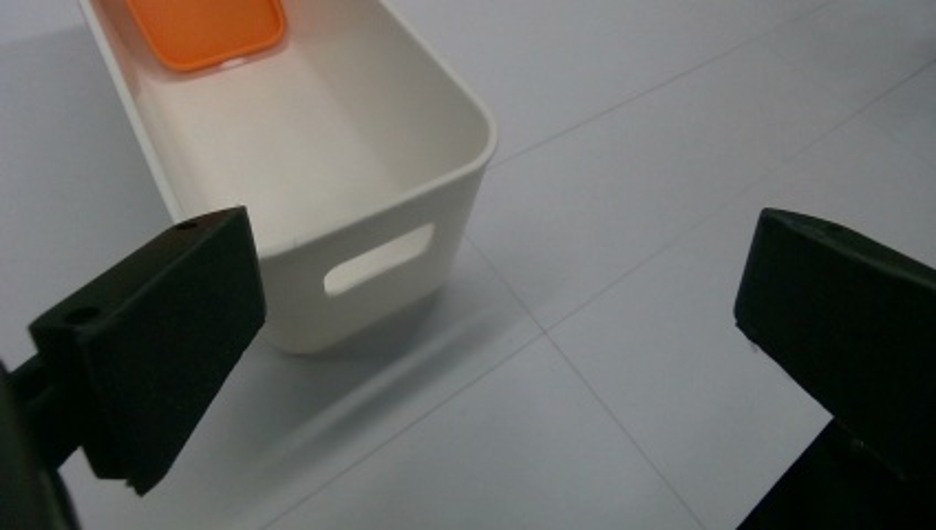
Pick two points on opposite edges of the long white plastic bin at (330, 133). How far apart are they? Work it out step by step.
True size ≈ 9.8 cm
Edge pixels: (164, 194), (436, 57)
Size in the image = √((436 - 164)² + (194 - 57)²) = 305 px
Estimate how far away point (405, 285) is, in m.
0.196
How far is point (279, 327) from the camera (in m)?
0.169
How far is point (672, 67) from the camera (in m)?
0.339
